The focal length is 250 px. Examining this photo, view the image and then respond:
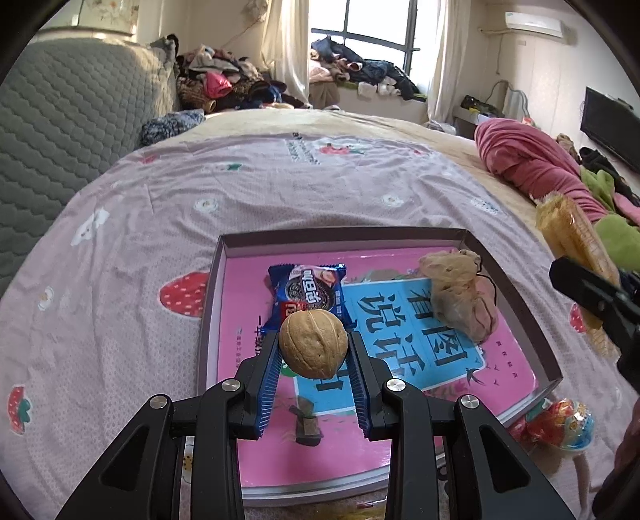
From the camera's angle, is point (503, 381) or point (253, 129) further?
point (253, 129)

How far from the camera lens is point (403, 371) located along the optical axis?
17.5cm

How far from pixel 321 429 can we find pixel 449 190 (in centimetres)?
47.3

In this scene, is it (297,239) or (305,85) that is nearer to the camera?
(297,239)

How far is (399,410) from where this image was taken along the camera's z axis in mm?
68

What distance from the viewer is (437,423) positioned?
6.2 cm

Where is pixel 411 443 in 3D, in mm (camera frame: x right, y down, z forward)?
(26, 46, 52)

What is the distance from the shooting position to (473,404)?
6.2 centimetres

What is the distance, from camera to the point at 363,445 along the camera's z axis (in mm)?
135

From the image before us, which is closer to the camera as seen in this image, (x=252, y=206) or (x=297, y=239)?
(x=297, y=239)

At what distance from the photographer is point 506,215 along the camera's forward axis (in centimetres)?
40.3

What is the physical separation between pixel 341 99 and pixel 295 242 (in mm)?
2553

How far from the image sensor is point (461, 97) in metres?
2.026

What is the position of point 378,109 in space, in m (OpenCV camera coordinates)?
(0.673, -1.776, 2.183)

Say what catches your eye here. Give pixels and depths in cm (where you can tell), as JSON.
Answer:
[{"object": "colourful wrapped candy toy", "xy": [559, 423]}, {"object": "blue Oreo packet", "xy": [307, 289], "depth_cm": 19.7}, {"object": "walnut", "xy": [312, 343], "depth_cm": 10.2}, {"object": "grey quilted headboard", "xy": [59, 120]}, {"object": "lilac strawberry-print sheet", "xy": [247, 192], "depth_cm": 33.6}, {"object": "yellow packet", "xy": [573, 240]}]

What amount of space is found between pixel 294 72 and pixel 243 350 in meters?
2.348

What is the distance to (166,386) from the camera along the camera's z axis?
14.9cm

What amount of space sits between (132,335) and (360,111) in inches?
108.71
